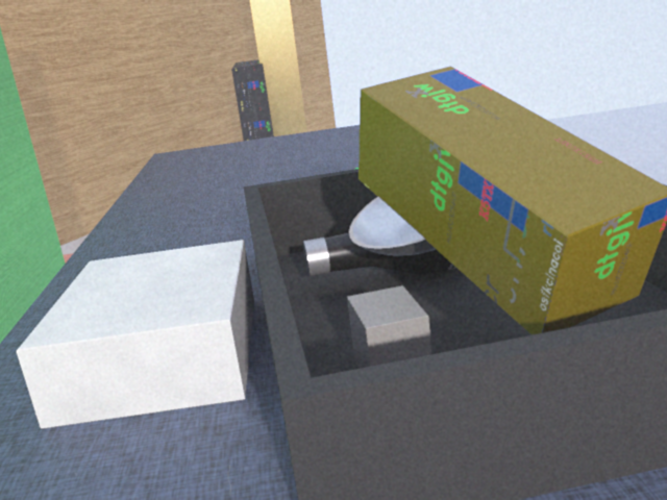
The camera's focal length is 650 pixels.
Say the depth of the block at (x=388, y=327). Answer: 37.3 cm
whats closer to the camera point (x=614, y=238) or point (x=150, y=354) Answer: point (x=614, y=238)
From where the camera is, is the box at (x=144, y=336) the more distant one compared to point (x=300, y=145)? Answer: nope
